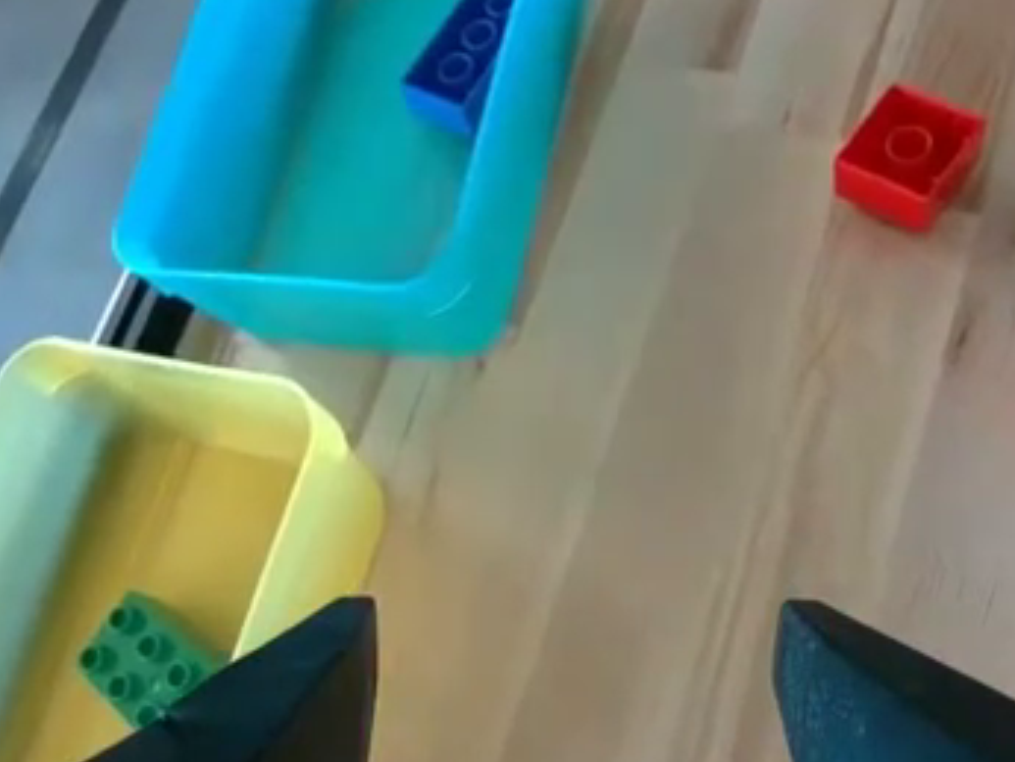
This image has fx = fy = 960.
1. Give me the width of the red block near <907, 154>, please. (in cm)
My estimate is 3.4 cm.
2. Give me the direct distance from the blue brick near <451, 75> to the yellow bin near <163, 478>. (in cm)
18.2 cm
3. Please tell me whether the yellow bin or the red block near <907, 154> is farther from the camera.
It would be the yellow bin.
